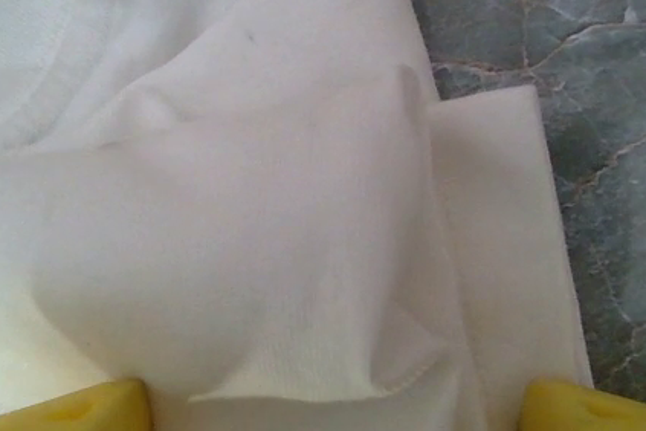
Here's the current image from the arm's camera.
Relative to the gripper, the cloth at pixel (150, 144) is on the left.
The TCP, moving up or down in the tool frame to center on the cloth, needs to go 0.04 metres up.
